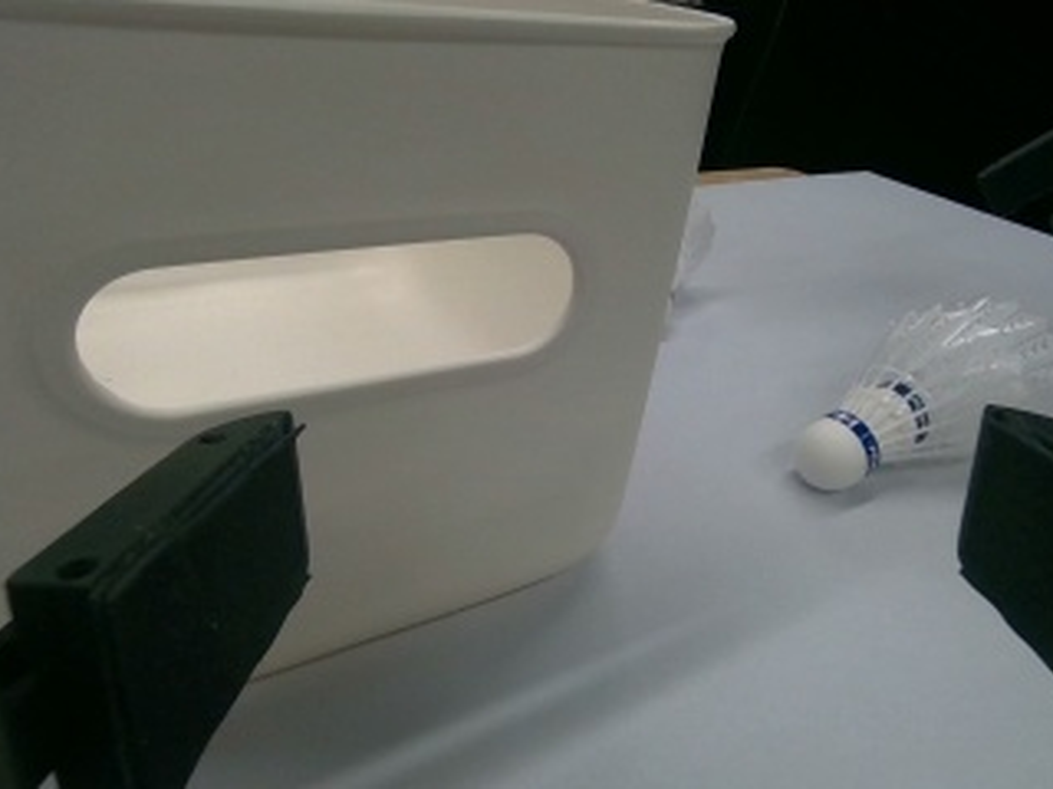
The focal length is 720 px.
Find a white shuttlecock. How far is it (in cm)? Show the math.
Location: (975, 353)
Edge pixels: (886, 337), (962, 455)
Span in the image = √((962 − 886)² + (455 − 337)²) = 140 px
Real span ≈ 5.5 cm
Distance = focal length × real span / span in the image = 720 × 5.5 / 140 = 28.3 cm
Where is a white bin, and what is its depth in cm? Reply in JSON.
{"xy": [103, 139], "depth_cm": 9.4}
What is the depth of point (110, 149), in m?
0.095
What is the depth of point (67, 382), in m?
0.108
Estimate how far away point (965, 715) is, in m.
0.185
